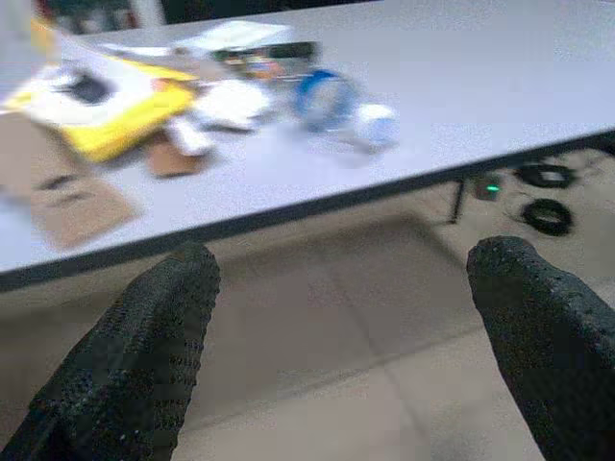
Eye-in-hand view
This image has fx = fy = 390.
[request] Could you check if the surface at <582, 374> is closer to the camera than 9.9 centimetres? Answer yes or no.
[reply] yes
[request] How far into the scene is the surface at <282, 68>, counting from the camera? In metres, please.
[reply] 0.444 metres.
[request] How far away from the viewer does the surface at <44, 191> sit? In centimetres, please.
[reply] Maybe 29.4 centimetres.
